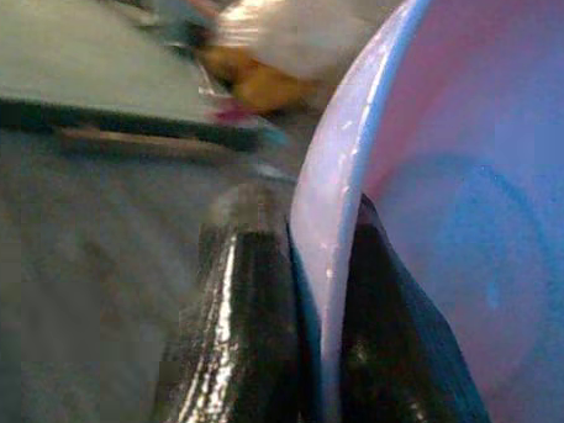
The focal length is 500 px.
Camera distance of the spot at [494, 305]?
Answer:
5.6in
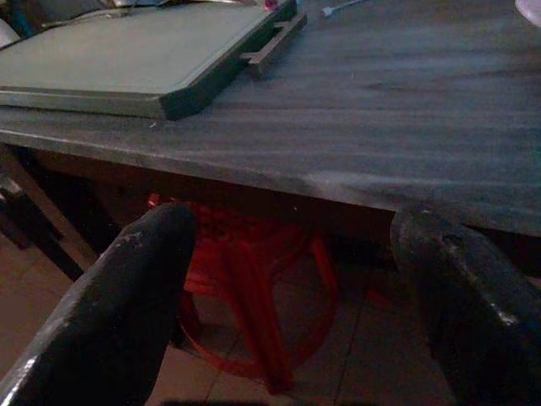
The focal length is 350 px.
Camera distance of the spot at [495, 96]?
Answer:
8.7in
